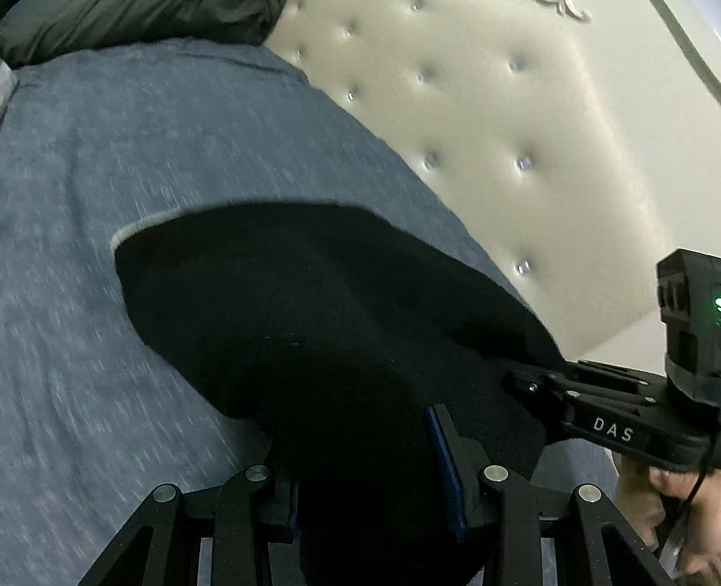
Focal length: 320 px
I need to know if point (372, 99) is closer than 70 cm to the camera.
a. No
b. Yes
b
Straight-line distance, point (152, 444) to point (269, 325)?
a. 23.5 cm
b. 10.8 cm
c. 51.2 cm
b
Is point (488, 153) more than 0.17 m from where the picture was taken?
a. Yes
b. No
a
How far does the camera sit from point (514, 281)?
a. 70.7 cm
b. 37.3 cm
b
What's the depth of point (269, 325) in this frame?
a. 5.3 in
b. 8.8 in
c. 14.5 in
a
